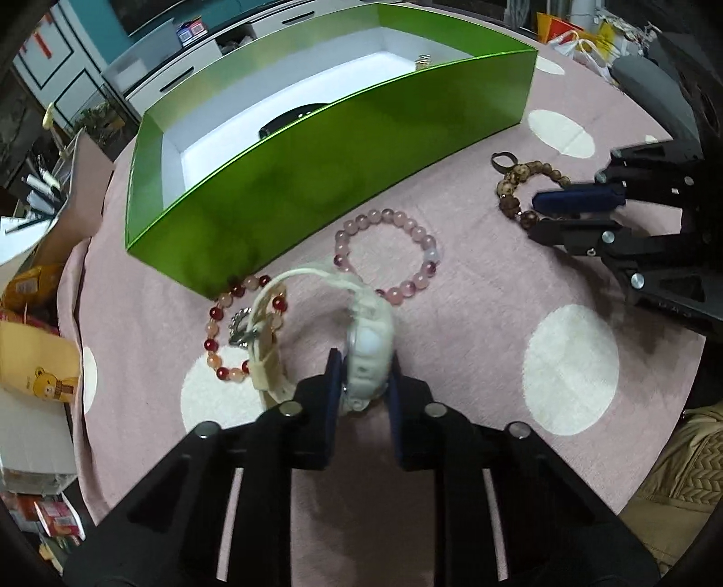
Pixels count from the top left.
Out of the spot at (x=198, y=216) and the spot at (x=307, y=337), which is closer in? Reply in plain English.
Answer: The spot at (x=198, y=216) is nearer.
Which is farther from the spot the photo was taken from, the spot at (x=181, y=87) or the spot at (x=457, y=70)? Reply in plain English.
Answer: The spot at (x=181, y=87).
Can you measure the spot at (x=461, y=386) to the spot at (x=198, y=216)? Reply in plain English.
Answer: About 14.2 cm.
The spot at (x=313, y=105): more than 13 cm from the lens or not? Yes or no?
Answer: Yes
